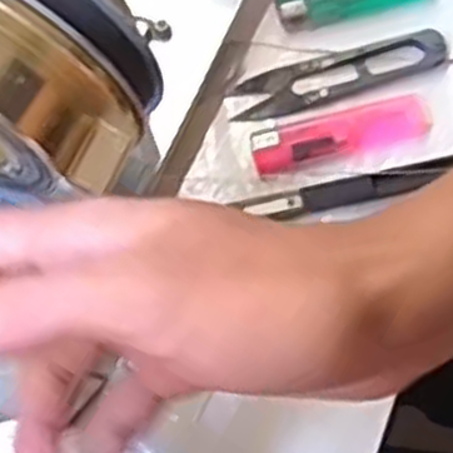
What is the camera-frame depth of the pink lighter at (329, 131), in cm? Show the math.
Edge pixels: (250, 157), (429, 113)
Physical size parallel to the image plane ≈ 8.3 cm
Size in the image = √((429 − 250)² + (157 − 113)²) = 184 px
Focal length ≈ 950 px
Distance = focal length × physical size ÷ size in the image = 950 × 8.3 ÷ 184 = 42.9 cm
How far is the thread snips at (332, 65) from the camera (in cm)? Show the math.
Edge pixels: (230, 96), (446, 40)
Physical size parallel to the image plane ≈ 10.4 cm
Size in the image = √((446 − 230)² + (96 − 40)²) = 223 px
Distance = focal length × physical size ÷ size in the image = 950 × 10.4 ÷ 223 = 44.3 cm
